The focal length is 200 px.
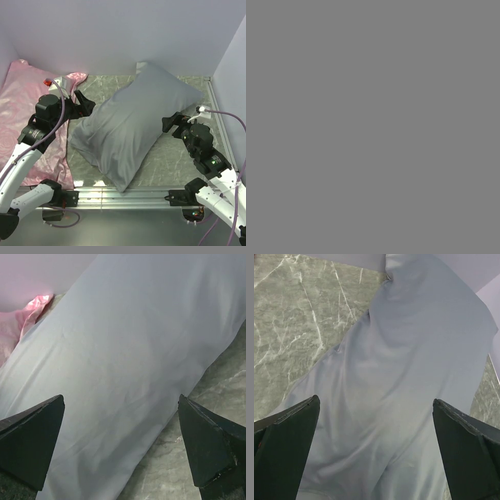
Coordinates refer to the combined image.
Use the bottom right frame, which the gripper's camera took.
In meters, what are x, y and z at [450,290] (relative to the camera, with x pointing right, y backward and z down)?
(0.175, -0.469, -0.206)

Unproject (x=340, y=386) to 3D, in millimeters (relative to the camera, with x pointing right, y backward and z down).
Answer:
(-53, -293, 15)

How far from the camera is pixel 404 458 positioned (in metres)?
0.291

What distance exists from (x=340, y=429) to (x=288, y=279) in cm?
40.3

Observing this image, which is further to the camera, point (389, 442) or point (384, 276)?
point (384, 276)

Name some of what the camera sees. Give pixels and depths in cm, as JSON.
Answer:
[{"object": "grey fabric", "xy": [399, 387], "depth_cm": 30.4}]

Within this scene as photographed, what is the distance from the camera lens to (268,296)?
449mm

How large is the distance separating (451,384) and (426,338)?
93mm

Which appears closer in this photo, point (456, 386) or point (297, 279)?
point (456, 386)

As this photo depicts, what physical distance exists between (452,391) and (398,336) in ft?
0.435

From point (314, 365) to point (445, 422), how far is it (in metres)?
0.262

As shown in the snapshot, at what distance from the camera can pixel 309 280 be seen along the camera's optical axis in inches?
20.02

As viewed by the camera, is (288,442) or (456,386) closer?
(288,442)

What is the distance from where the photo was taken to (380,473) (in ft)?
0.927

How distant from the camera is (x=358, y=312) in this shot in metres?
0.547

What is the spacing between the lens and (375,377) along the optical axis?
0.987 feet

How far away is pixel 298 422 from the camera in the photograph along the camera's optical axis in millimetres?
116

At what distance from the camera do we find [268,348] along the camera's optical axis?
1.362 ft
